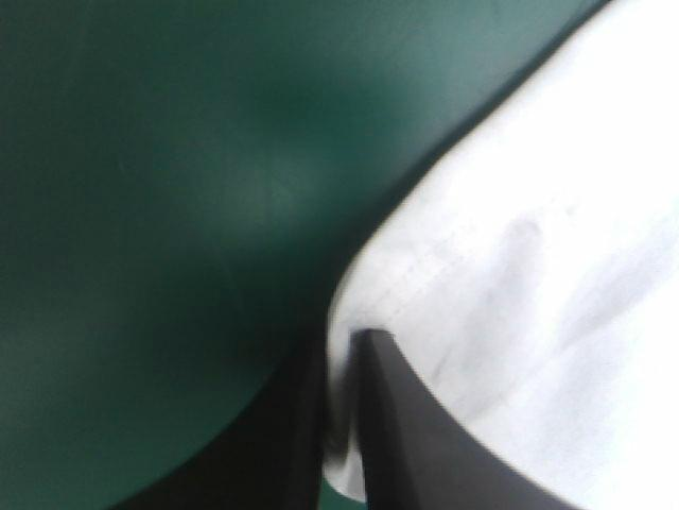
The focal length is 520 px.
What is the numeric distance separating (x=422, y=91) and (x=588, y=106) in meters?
0.031

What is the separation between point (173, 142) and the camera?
98 millimetres

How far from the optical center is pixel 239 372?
0.113 m

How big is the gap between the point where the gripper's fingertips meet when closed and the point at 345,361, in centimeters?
1.4

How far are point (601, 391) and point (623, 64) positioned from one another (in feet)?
0.240

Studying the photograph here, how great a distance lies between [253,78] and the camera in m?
0.094

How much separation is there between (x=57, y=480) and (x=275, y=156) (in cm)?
9.3

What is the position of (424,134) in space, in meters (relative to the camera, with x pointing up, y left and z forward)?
(0.018, -0.016, 0.097)

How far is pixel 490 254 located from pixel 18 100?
95mm

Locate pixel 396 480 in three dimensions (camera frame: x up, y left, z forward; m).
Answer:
(-0.031, -0.007, 0.066)

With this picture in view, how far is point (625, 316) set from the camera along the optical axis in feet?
0.385

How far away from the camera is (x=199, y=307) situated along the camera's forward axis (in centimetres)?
10.8

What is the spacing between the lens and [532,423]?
0.123 meters

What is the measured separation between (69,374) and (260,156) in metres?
0.064

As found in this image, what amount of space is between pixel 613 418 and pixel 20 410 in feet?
0.443

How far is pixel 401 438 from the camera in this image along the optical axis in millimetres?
77

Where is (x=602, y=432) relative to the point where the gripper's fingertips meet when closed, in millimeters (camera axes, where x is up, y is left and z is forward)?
(-16, -61, 3)

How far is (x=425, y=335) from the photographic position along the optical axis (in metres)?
0.112

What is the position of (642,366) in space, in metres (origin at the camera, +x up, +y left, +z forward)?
(-0.031, -0.069, 0.121)

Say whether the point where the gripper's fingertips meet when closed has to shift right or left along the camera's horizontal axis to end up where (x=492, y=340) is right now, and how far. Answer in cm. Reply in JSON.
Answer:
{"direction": "right", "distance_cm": 3.2}

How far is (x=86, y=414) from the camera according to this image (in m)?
0.117
